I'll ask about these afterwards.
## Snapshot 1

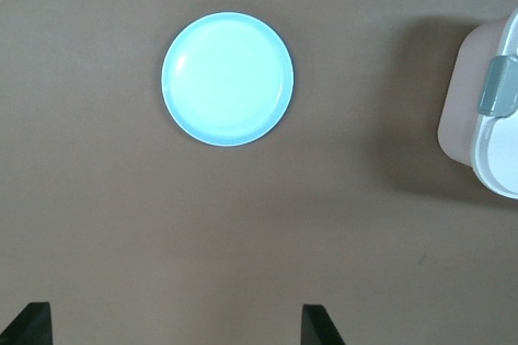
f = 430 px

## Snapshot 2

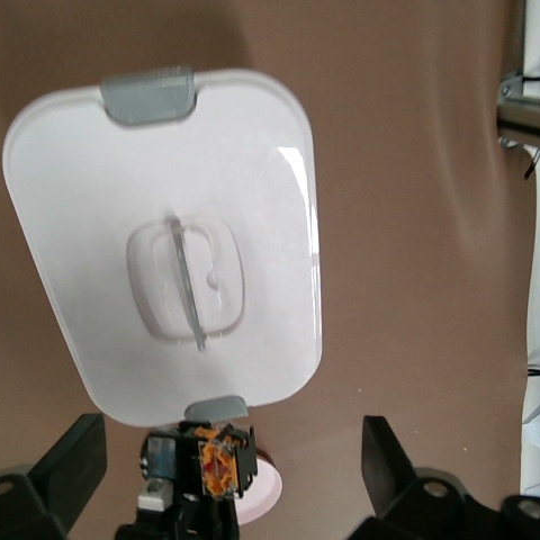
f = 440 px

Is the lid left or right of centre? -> left
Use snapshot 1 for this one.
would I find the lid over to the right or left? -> right
